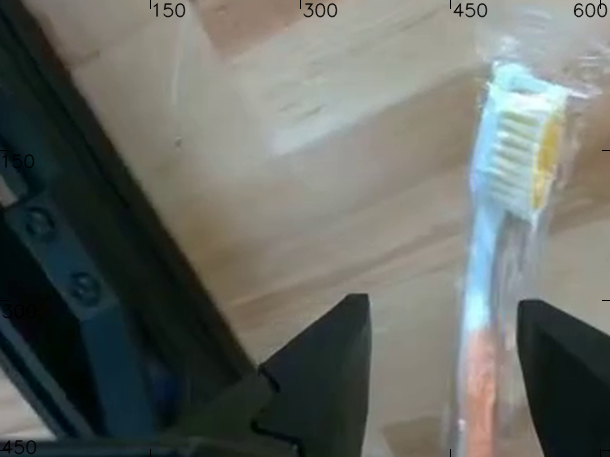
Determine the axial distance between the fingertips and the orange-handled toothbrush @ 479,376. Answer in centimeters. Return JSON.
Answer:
{"result_cm": 4.0}
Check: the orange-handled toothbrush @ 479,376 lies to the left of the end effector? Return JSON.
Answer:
{"result": false}
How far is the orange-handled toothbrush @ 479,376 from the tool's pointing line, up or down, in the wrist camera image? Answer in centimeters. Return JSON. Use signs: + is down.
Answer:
{"down_cm": 4.1}
